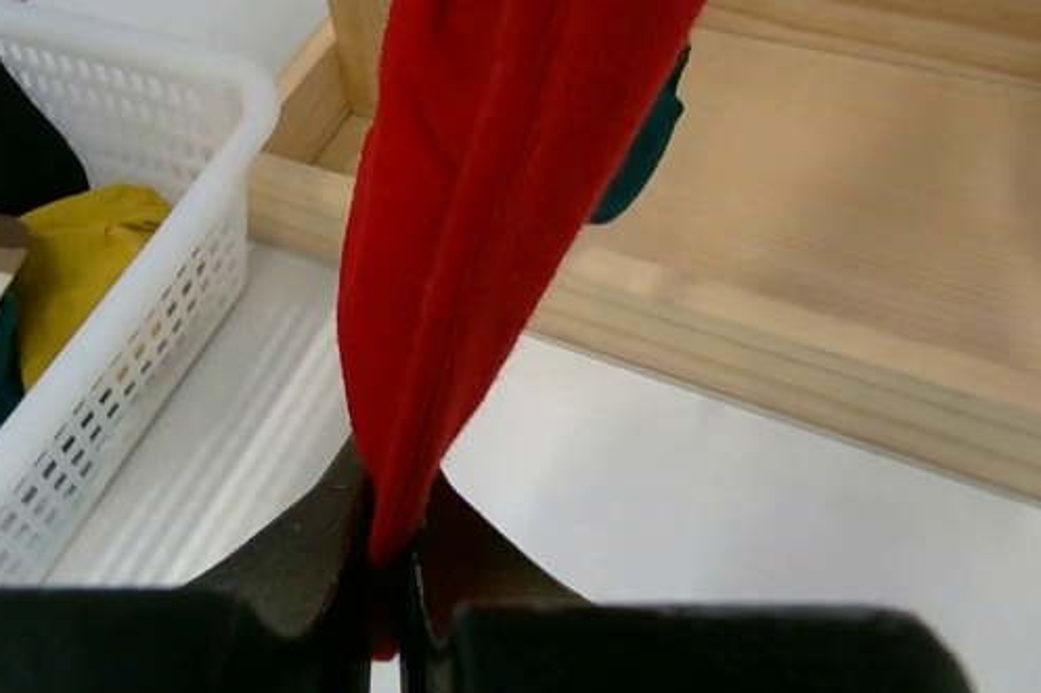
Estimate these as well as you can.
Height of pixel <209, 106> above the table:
3.4 inches
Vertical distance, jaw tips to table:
6.5 inches
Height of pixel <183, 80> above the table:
3.7 inches
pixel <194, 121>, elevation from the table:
3.1 inches
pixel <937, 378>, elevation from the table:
2.0 inches
